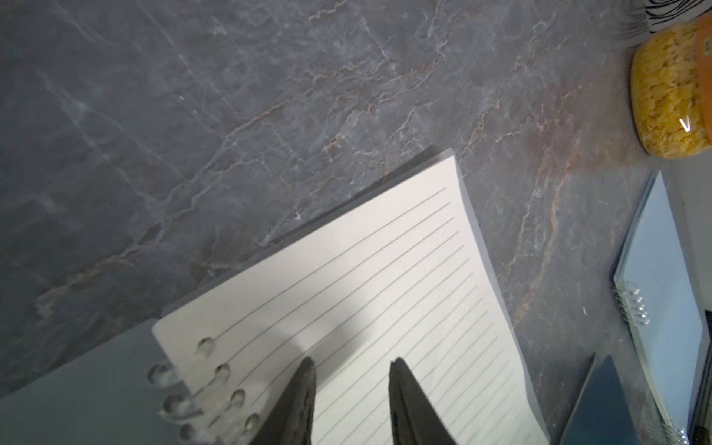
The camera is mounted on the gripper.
> Specify the displacement of the fingertips to the top page near (366,269), resolved along the gripper's left-right, up-down and forward-back axes.
0.006 m right, then 0.021 m up, then 0.029 m forward
> I want to know the distance between the gripper fingertips and the spiral near (193,401).
0.055 m
